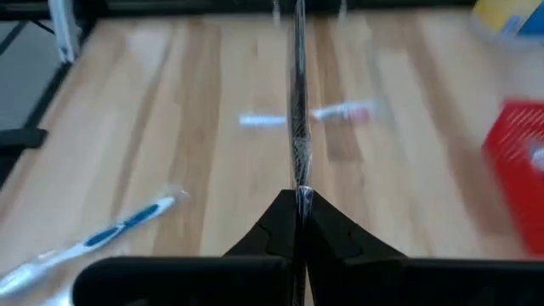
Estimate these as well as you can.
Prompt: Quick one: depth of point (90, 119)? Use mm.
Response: 347

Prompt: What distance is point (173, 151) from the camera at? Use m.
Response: 0.32

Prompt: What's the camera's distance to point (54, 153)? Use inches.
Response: 13

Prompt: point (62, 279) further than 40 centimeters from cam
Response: Nope

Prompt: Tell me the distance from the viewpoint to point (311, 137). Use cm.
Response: 32

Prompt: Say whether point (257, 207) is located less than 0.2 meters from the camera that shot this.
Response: Nope

